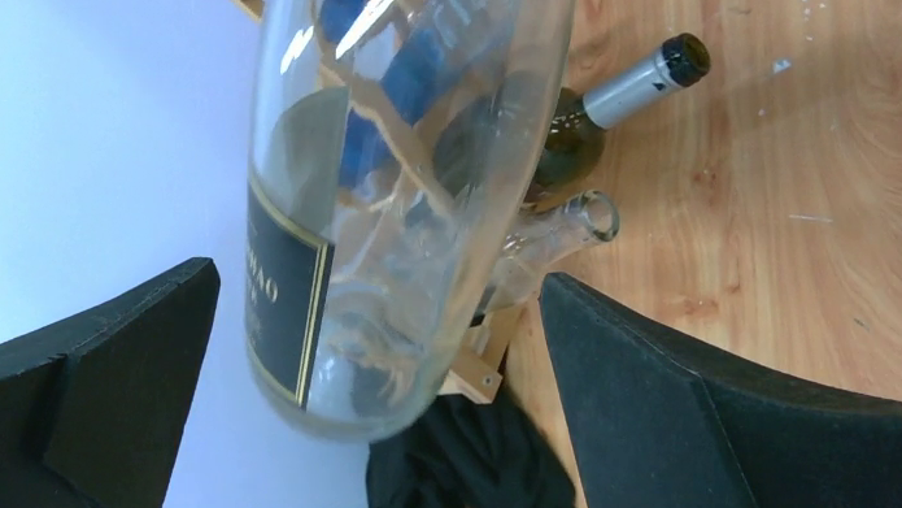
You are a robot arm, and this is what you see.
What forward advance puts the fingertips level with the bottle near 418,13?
25 millimetres
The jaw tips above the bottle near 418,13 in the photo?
no
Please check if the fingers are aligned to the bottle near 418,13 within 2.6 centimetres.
no
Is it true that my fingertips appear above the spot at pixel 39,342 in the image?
yes
